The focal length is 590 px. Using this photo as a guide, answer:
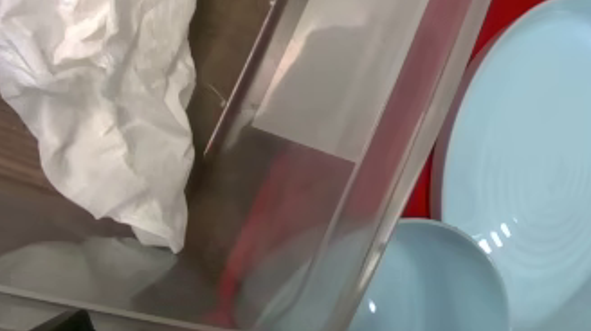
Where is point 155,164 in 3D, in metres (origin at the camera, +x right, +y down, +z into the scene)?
(-0.038, -0.001, 0.173)

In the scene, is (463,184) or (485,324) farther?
(463,184)

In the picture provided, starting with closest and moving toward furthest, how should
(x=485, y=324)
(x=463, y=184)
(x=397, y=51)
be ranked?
(x=397, y=51)
(x=485, y=324)
(x=463, y=184)

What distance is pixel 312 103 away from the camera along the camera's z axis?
17.2 centimetres

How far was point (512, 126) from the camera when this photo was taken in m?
0.28

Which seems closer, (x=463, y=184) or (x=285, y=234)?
(x=285, y=234)

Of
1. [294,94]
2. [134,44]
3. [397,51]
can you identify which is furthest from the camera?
[294,94]

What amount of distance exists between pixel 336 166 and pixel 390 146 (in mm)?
21

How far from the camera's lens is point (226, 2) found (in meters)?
0.21

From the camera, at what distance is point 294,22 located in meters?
0.21

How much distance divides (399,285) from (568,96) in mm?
140

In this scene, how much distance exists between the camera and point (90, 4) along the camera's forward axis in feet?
0.50

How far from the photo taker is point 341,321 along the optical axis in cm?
12.8

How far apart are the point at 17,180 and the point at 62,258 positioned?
2.8cm

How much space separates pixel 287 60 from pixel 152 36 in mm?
51

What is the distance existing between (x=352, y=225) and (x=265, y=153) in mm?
68

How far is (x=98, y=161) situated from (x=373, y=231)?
0.08 m

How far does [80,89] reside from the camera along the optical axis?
160mm

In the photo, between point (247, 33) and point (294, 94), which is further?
point (247, 33)

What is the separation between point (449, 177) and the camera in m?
0.26

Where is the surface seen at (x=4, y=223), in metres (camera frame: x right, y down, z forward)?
(-0.087, 0.017, 0.193)

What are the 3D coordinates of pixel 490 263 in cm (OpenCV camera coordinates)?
(8.1, 4.1, 23.4)

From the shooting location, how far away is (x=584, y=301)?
31.4cm
